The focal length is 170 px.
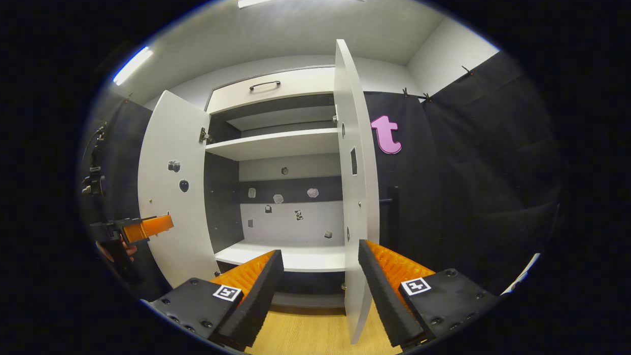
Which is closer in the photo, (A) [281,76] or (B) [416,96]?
(A) [281,76]

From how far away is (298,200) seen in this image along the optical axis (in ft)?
2.39

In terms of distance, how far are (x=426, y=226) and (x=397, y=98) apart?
99.5cm

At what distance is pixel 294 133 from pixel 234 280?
0.43 metres

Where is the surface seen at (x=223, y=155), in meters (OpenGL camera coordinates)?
(-0.384, 0.106, -0.599)

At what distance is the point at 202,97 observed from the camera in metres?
1.20

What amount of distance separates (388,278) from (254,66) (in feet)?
6.46

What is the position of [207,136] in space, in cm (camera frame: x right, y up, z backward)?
(-39.9, 17.4, -48.4)

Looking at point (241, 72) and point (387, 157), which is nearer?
point (387, 157)

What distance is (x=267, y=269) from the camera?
0.10 m

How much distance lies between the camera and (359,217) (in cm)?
18.3

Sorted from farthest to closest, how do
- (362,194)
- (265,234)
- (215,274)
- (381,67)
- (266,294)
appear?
(381,67) → (265,234) → (215,274) → (362,194) → (266,294)

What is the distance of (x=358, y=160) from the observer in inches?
6.74

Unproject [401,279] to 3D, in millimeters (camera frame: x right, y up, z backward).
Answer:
(53, -71, -70)

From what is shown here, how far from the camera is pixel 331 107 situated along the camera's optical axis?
0.57 meters

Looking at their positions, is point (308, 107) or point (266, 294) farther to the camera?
point (308, 107)

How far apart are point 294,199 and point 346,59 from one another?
652 mm

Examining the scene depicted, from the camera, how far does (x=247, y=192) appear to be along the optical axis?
0.76m

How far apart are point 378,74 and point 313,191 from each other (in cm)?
130.5

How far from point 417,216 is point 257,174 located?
0.94m

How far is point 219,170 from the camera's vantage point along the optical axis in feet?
1.94

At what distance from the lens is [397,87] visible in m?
1.05

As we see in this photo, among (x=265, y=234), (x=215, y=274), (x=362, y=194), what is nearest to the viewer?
(x=362, y=194)
